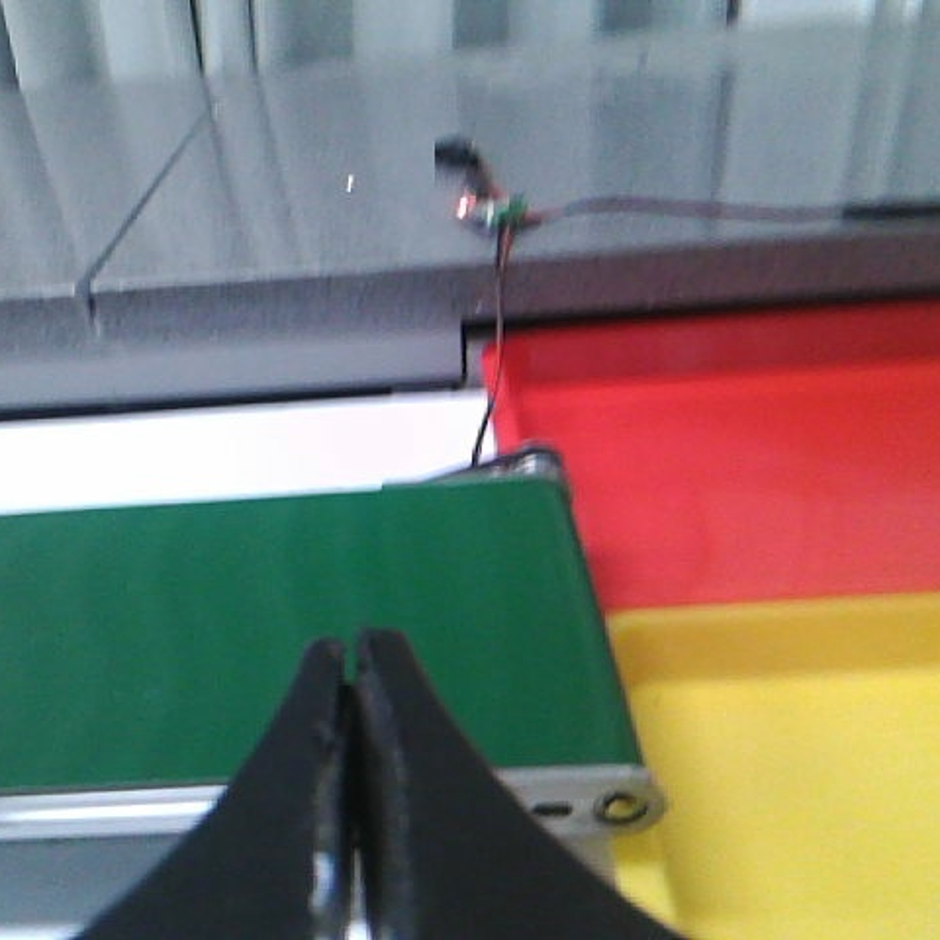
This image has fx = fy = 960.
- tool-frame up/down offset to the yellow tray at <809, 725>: Down by 15.8 centimetres
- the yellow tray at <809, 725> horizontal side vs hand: Right
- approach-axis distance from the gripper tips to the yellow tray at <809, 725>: 21.2 centimetres
